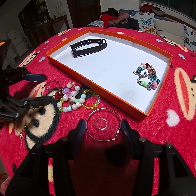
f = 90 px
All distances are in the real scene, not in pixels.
1. Please give distance of the spot at pixel [26, 102] from the spot at pixel [82, 131]. Roughly is fine.
approx 4 inches
2. At what distance from the camera does the spot at pixel [162, 122] appear? Roughly is fine.
Depth: 5 inches.
3. If you measured straight from the orange tray seen at [97, 89] to the spot at pixel [53, 130] with a ruler, what would you get? Roughly is fine.
I'd say 4 inches.
4. distance camera the orange tray seen at [97, 89]
Roughly is fine.
About 6 inches from the camera.
5. How far does the spot at pixel [48, 73] lie from the point of view of this shot? Roughly is fine.
The spot at pixel [48, 73] sits about 9 inches away.
6. How far does the camera sit from the spot at pixel [26, 102]? Roughly is fine.
Roughly 5 inches from the viewpoint.
